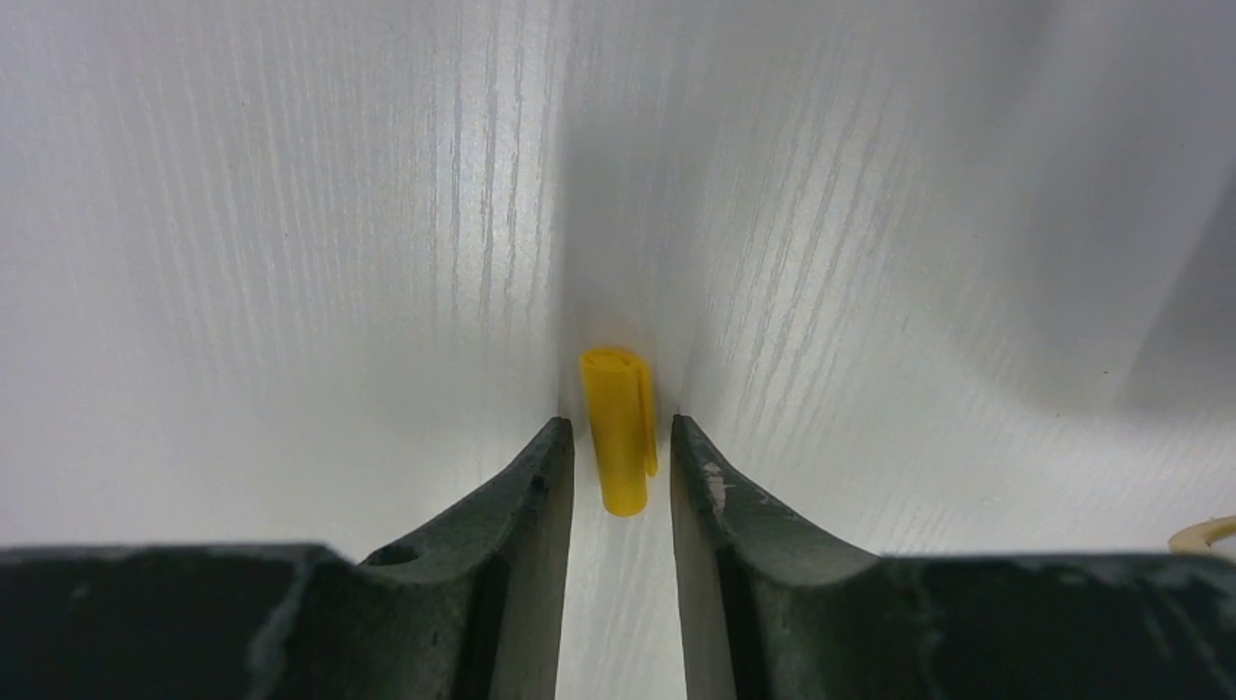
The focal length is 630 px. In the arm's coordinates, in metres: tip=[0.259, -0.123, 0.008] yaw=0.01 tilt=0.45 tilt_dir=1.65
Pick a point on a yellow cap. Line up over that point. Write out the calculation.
Yellow cap: pixel (615, 372)
Spot straight below the gripper: (619, 431)
Offset right in the image ≈ -0.001 m
Offset up in the image ≈ 0.018 m
Image right, in the arm's axes = (cos(yaw), sin(yaw)) = (cos(0.01), sin(0.01)) = (1.000, 0.010)
Image up, in the arm's axes = (-sin(yaw), cos(yaw)) = (-0.010, 1.000)
Move = offset right · image right + offset up · image up = -0.001 · (1.000, 0.010) + 0.018 · (-0.010, 1.000) = (-0.001, 0.018) m
New position = tip + move = (0.259, -0.123) + (-0.001, 0.018) = (0.258, -0.105) m
Distance to move = √((-0.001)² + 0.018²) = 0.018 m
Lined up already (within 0.02 m)? 0.018 < 0.02, so yes
